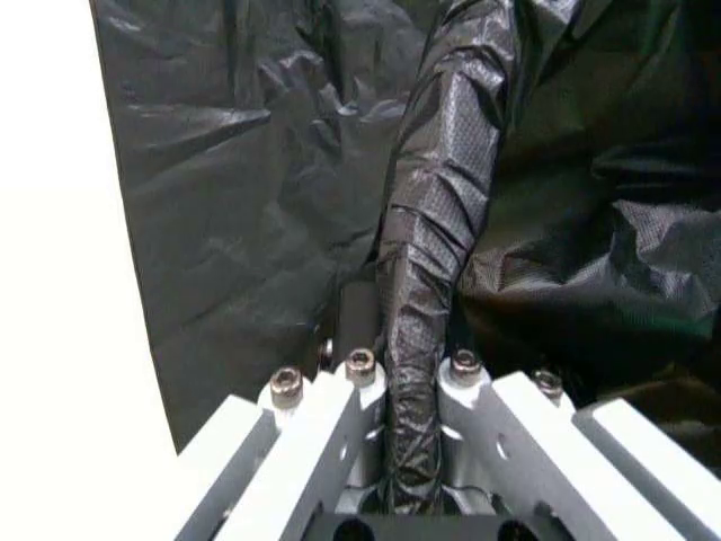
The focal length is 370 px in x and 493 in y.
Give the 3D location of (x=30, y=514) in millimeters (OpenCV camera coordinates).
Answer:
(-231, 128, 260)

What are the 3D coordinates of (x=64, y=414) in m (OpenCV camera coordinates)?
(-0.210, 0.075, 0.261)

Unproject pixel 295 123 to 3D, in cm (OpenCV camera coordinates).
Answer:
(-5.0, -9.1, 29.7)

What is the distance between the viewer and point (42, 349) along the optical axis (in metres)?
0.250

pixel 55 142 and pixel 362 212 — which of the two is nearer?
pixel 55 142

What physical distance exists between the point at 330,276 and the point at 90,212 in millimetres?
187

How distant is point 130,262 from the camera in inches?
10.54

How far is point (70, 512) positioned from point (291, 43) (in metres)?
0.312

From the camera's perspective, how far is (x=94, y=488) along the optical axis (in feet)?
0.908

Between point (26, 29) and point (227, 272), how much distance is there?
0.162 m

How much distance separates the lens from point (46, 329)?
0.250 meters

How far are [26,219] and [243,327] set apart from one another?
148 millimetres

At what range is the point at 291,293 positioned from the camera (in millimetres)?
322

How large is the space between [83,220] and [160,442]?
0.140 metres

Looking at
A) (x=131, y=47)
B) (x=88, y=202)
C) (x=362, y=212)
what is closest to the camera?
(x=131, y=47)

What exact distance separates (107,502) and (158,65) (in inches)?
9.70

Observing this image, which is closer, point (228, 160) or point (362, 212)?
point (228, 160)

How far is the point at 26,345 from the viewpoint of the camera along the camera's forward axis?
24.6 centimetres

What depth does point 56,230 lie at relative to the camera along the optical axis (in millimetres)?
246

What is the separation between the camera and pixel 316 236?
32.9 centimetres

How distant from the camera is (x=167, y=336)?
0.244m

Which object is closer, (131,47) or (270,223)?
(131,47)

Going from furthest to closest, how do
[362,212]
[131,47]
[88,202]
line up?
[362,212]
[88,202]
[131,47]
